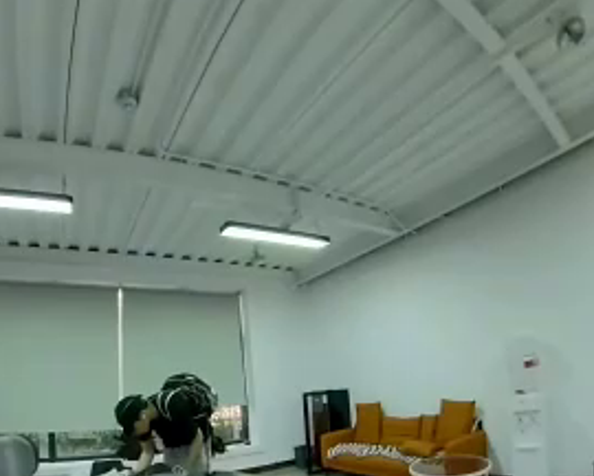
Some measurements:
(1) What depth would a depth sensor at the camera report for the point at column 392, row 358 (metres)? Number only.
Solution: 3.55
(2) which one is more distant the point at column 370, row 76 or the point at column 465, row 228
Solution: point at column 465, row 228
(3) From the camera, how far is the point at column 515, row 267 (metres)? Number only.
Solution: 2.78
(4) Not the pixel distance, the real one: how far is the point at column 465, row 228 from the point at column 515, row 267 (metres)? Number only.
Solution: 0.62
